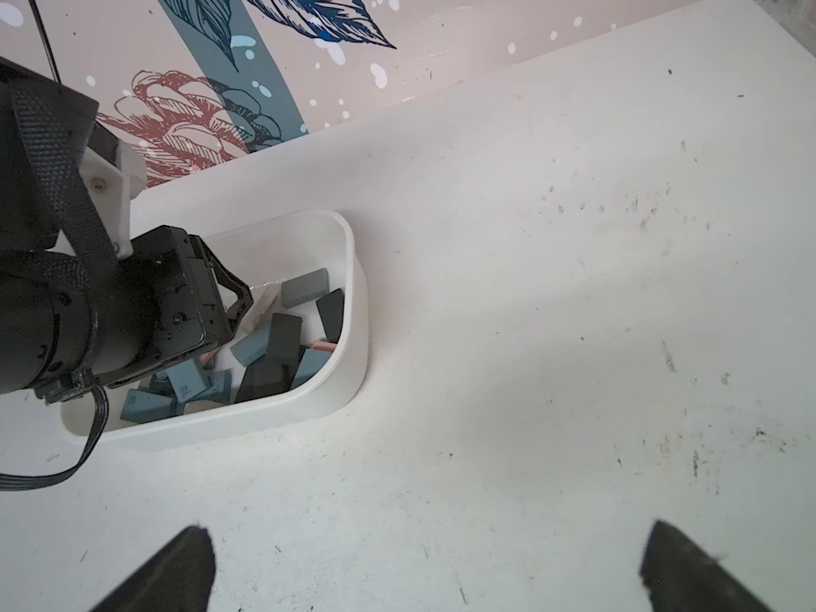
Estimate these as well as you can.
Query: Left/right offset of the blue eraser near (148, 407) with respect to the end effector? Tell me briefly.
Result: From here, 23.8 cm left.
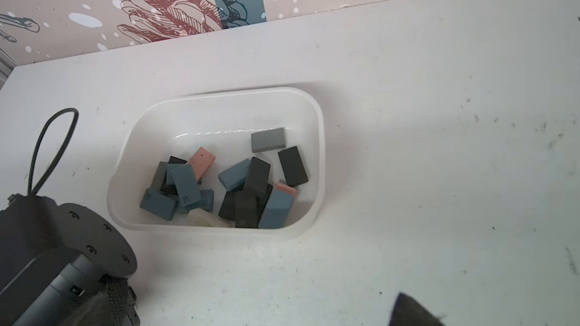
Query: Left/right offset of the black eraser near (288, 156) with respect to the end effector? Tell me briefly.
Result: From here, 4.8 cm right.
